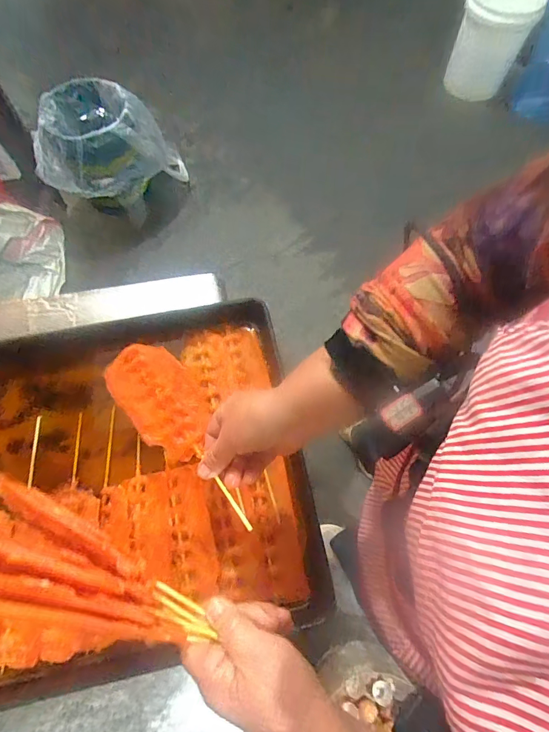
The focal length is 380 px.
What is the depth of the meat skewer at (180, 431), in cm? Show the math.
Edge pixels: (120, 352), (252, 532)
Physical size ≈ 23.6 cm
Apparent size = √((252 − 120)² + (532 − 352)²) = 223 px
Distance from the camera = focal length × physical size ÷ apparent size = 380 × 23.6 ÷ 223 = 40.2 cm
